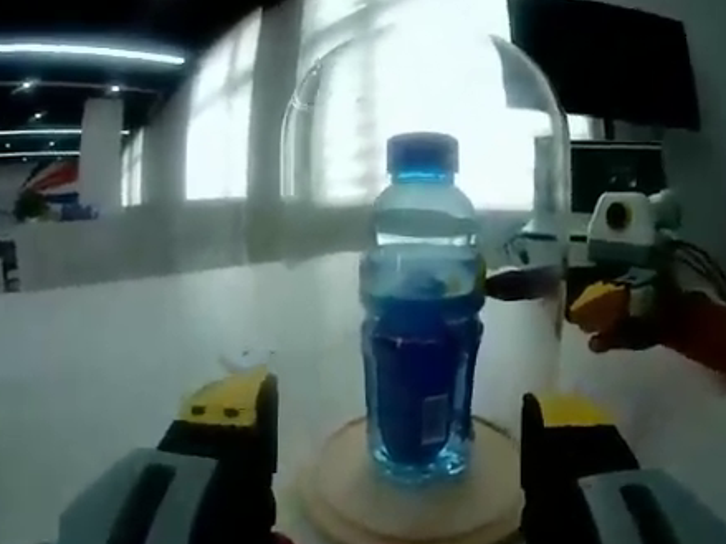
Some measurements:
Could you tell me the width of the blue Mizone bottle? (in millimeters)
59 mm
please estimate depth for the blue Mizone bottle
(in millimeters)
165 mm
